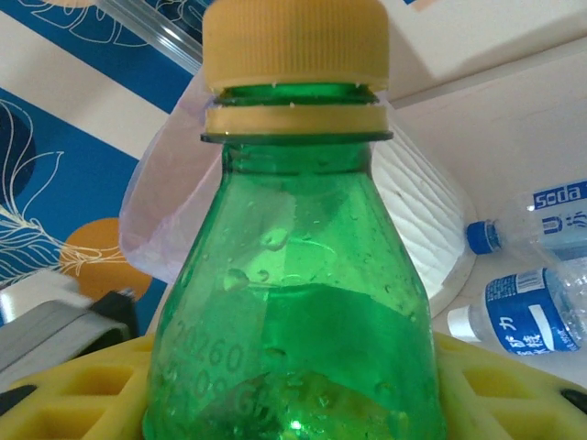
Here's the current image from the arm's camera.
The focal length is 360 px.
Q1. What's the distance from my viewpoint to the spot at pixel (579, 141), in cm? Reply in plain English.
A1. The depth is 35.1 centimetres.

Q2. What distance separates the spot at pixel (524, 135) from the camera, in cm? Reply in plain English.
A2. 39.9 centimetres.

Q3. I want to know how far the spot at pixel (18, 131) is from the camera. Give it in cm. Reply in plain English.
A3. 56.0 centimetres, roughly.

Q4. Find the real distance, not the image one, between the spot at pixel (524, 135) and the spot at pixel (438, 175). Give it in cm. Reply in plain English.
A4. Approximately 16.0 centimetres.

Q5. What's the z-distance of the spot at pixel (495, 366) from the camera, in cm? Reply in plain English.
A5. Approximately 7.2 centimetres.

